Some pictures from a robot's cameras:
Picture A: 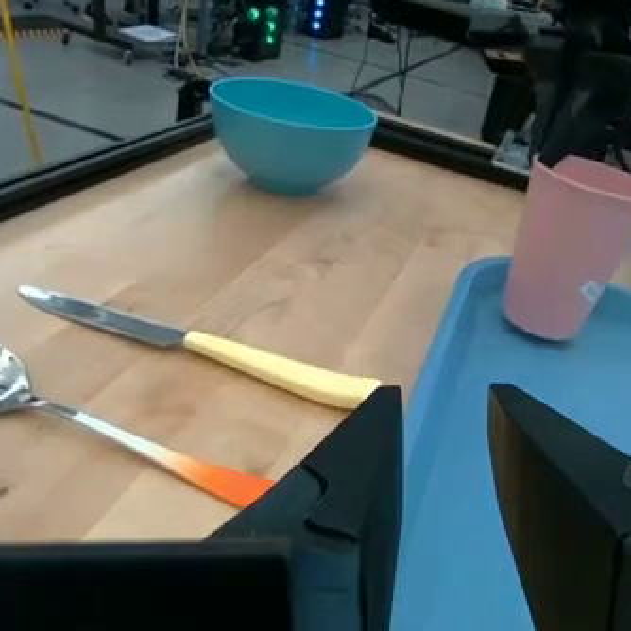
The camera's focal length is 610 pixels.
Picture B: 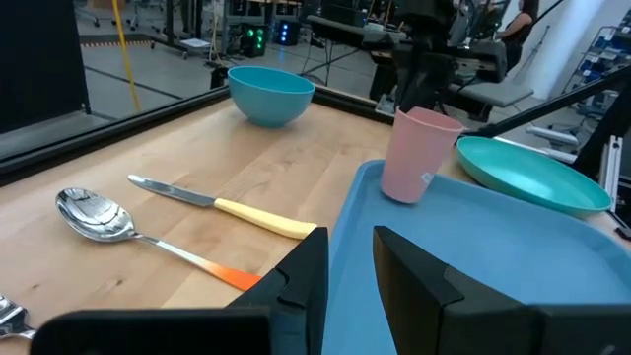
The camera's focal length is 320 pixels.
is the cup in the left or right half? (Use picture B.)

Right.

